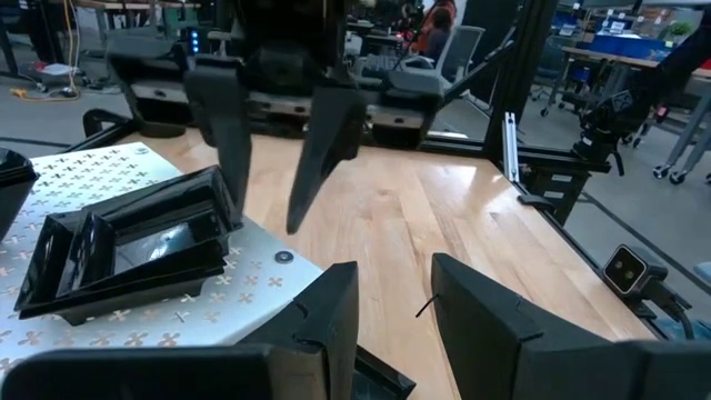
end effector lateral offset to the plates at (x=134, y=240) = Left 10.8 cm
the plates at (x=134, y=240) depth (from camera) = 15.6 cm
